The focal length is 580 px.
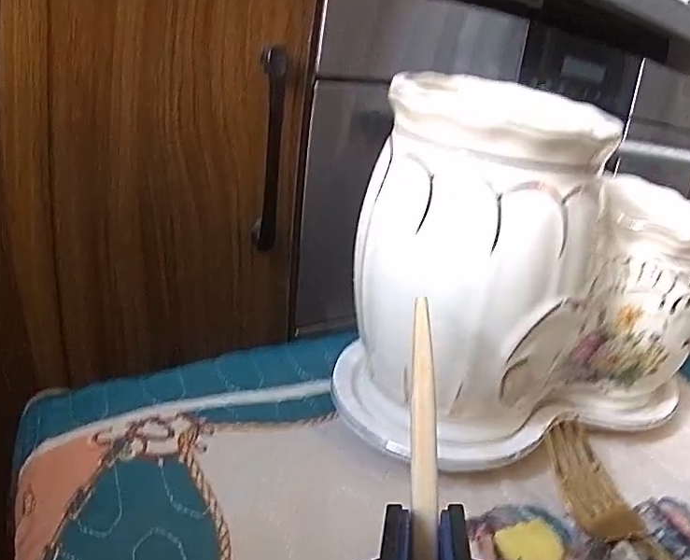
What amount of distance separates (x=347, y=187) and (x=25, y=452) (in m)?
0.31

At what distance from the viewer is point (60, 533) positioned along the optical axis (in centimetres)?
18.1

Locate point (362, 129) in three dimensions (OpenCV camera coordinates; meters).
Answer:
(0.012, -0.119, 0.443)

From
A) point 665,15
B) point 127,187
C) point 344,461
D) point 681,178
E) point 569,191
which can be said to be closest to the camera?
point 569,191

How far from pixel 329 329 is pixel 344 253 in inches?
2.83

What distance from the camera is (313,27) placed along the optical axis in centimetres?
38.6

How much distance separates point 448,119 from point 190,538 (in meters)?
0.17

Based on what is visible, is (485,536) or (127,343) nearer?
(485,536)

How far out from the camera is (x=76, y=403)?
9.91 inches

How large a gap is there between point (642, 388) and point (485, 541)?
107mm

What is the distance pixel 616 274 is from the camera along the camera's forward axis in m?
0.21

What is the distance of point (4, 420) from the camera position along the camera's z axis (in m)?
0.38

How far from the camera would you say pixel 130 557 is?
0.17m

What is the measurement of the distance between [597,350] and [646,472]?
7.7 cm

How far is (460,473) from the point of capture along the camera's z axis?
9.11 inches

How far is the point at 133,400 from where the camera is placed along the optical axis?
0.822ft

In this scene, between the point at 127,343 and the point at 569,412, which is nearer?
the point at 569,412

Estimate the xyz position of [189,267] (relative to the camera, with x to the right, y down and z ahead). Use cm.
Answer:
(-11.6, -1.2, 41.8)

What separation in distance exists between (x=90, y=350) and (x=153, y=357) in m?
0.05

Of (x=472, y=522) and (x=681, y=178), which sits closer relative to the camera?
(x=472, y=522)

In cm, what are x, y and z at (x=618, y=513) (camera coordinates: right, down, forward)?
(11.5, 9.6, 20.8)

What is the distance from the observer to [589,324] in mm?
207

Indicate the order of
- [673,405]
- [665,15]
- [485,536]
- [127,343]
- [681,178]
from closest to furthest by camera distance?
[485,536] < [673,405] < [127,343] < [665,15] < [681,178]
